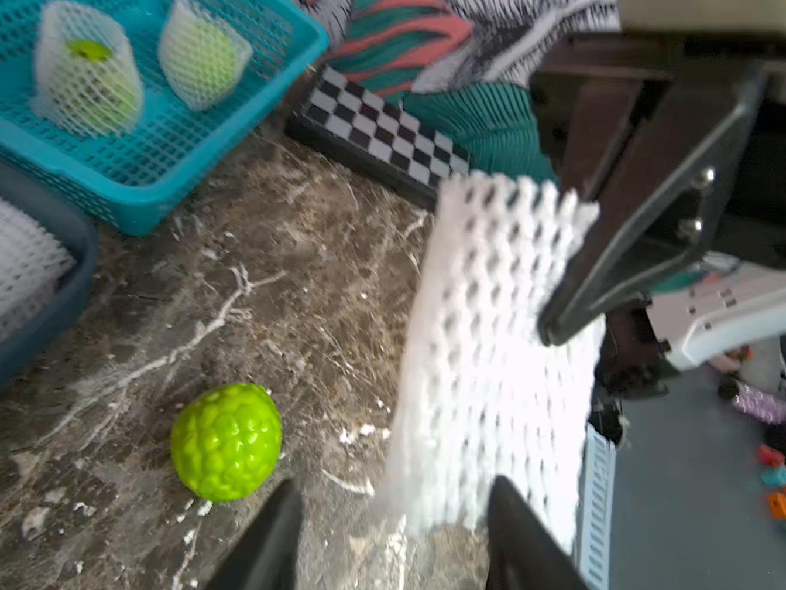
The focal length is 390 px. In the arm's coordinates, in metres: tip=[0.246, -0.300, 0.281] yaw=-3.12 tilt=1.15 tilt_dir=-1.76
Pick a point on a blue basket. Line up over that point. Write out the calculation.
Blue basket: pixel (230, 133)
Spot straight below the gripper: (239, 557)
Error right in the picture ≈ -0.084 m
Error up in the picture ≈ 0.279 m
Picture right, in the arm's axes = (cos(yaw), sin(yaw)) = (cos(-3.12), sin(-3.12)) = (-1.000, -0.022)
Picture up, in the arm's axes = (-sin(yaw), cos(yaw)) = (0.022, -1.000)
Move = error right · picture right + error up · picture up = -0.084 · (-1.000, -0.022) + 0.279 · (0.022, -1.000) = (0.090, -0.277) m
Goal = tip + move = (0.246, -0.300) + (0.090, -0.277) = (0.336, -0.577) m
Length of the move = √(0.090² + (-0.277)²) = 0.291 m
Lined up before moving (within 0.02 m)? 0.291 ≥ 0.02, so no
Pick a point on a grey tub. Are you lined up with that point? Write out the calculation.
Grey tub: pixel (41, 323)
Spot straight below the gripper: (239, 557)
Error right in the picture ≈ -0.159 m
Error up in the picture ≈ 0.114 m
Picture right, in the arm's axes = (cos(yaw), sin(yaw)) = (cos(-3.12), sin(-3.12)) = (-1.000, -0.022)
Picture up, in the arm's axes = (-sin(yaw), cos(yaw)) = (0.022, -1.000)
Move = error right · picture right + error up · picture up = -0.159 · (-1.000, -0.022) + 0.114 · (0.022, -1.000) = (0.162, -0.111) m
Goal = tip + move = (0.246, -0.300) + (0.162, -0.111) = (0.408, -0.411) m
Length of the move = √(0.162² + (-0.111)²) = 0.196 m
Lined up (within 0.02 m)? 0.196 ≥ 0.02, so no
